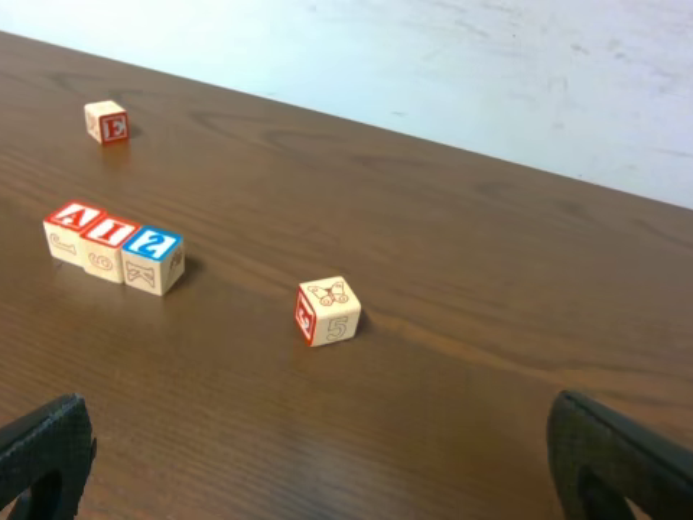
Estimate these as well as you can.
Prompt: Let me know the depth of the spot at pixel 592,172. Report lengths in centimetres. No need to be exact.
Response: 59 centimetres.

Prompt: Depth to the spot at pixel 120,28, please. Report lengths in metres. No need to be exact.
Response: 0.63 metres.

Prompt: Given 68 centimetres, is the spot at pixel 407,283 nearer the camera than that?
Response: Yes.

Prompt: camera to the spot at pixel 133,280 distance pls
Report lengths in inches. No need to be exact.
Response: 12 inches.

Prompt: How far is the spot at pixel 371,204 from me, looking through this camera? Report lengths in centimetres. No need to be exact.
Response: 44 centimetres.

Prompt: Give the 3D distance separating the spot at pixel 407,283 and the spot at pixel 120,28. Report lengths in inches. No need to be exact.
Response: 22 inches.

